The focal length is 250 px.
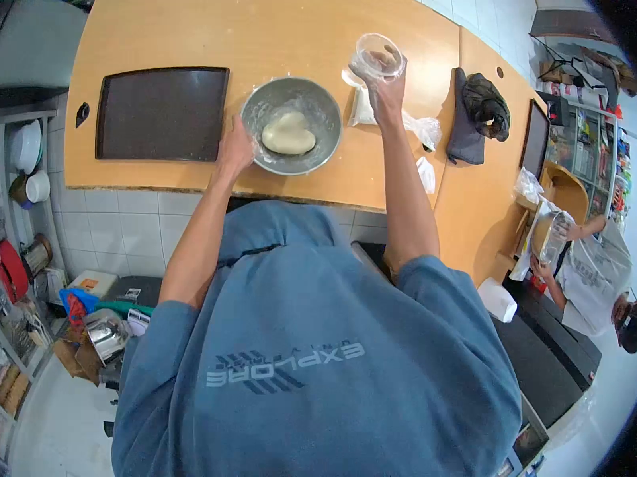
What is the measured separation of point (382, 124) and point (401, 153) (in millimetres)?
65

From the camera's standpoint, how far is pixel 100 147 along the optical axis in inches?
16.58

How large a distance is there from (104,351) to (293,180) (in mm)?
1131

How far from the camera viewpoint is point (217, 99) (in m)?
0.468

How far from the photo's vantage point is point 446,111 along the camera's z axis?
23.26 inches

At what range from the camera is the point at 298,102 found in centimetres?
51.8

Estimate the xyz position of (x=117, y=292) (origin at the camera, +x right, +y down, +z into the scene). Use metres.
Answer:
(-1.228, 0.335, 1.101)

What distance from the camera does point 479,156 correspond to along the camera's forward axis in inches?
25.98

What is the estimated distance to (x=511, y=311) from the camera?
825 millimetres

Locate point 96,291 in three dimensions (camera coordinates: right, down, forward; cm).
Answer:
(-132.1, 32.2, 98.8)

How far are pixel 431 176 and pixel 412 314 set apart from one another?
0.533 m

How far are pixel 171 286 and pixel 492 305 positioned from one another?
118.0 cm

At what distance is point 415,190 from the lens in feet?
1.189

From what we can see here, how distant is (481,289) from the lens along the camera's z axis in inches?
35.21

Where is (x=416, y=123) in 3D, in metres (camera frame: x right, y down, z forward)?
(0.262, -0.299, 0.555)

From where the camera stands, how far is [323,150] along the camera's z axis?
1.799 ft

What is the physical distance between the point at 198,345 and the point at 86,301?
133.5cm

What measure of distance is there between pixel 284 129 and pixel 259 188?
16.5 centimetres

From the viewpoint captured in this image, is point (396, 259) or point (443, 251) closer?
point (396, 259)
